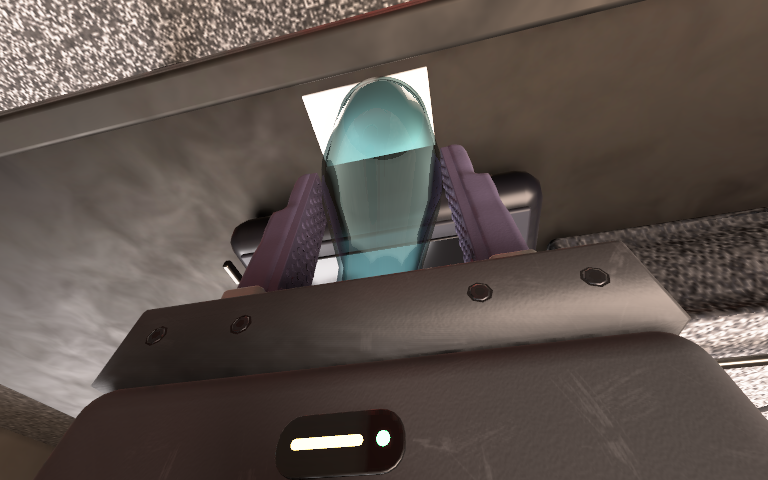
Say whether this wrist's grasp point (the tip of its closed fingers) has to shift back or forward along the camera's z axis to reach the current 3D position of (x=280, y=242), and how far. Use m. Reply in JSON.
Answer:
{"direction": "back", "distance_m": 0.041}

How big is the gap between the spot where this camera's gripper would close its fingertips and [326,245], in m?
0.11

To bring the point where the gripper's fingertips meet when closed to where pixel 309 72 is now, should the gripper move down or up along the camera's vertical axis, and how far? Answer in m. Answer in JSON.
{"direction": "up", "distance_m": 0.072}

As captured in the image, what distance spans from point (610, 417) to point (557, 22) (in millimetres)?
225

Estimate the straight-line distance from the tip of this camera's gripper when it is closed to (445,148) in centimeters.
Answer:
3.3

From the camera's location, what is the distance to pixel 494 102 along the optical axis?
0.21 meters

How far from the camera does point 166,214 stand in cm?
27.7

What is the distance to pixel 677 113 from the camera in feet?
0.72

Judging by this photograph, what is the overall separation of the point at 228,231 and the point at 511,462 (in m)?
0.30

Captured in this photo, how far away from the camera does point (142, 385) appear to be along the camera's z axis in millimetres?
62

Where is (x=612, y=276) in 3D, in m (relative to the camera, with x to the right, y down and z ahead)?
(0.041, 0.007, 0.056)

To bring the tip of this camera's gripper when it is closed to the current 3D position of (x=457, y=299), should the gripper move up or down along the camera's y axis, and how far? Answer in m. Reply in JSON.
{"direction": "down", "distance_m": 0.041}

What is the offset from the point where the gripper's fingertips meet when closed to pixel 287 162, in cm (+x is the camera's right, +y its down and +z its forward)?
(-7.5, -3.1, 9.5)

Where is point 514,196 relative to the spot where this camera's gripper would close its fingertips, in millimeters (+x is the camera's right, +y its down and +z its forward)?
(96, -2, 74)

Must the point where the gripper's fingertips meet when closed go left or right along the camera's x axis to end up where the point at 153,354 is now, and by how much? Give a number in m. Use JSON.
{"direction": "left", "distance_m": 0.048}

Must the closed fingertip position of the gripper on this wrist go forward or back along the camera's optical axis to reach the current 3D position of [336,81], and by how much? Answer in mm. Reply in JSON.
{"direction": "forward", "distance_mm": 57}

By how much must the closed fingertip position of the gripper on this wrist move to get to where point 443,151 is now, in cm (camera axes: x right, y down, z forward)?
(2.7, -0.9, -1.4)

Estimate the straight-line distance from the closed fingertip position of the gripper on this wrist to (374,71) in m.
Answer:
0.10

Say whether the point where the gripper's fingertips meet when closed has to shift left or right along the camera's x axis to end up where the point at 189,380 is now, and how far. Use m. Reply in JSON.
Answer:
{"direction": "left", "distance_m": 0.037}

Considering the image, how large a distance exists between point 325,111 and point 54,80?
1204mm
